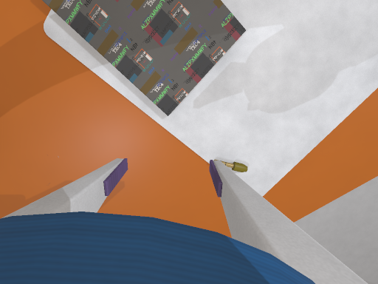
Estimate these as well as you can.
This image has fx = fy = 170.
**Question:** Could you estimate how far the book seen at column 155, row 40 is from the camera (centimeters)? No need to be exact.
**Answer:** 21cm

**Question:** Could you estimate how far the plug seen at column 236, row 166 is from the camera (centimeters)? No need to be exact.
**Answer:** 25cm

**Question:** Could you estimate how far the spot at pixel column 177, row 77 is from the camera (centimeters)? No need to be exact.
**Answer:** 22cm

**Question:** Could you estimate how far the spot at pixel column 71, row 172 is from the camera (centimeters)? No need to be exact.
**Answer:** 26cm

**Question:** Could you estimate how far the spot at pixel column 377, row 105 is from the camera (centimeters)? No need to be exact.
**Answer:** 24cm

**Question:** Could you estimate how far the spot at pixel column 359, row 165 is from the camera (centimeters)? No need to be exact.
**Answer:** 26cm

